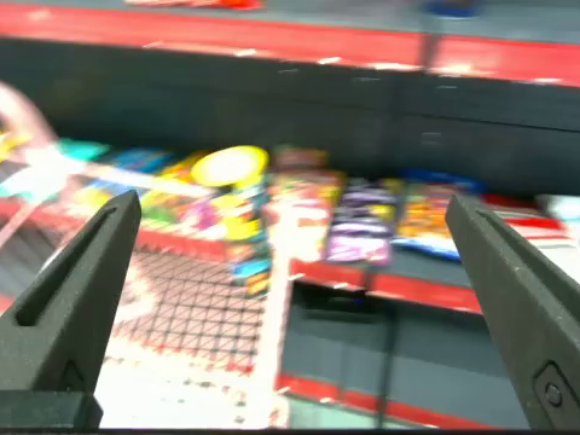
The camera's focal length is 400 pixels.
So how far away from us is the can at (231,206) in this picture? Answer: 0.453 meters from the camera.
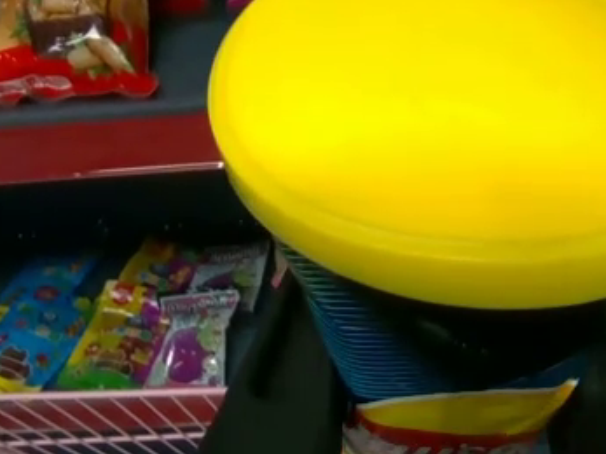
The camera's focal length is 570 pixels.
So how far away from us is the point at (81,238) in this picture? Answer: 0.964 meters from the camera.
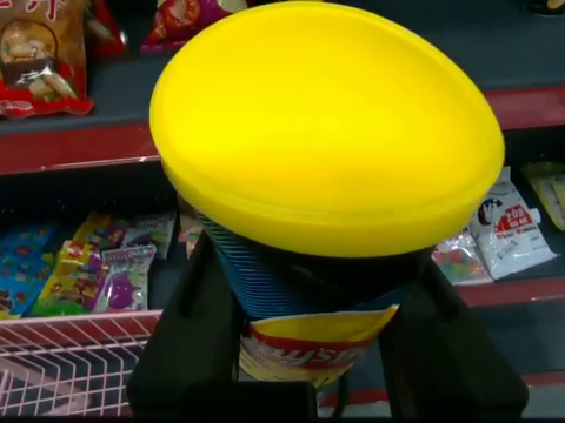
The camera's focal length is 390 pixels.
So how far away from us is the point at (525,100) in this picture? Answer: 0.392 meters from the camera.
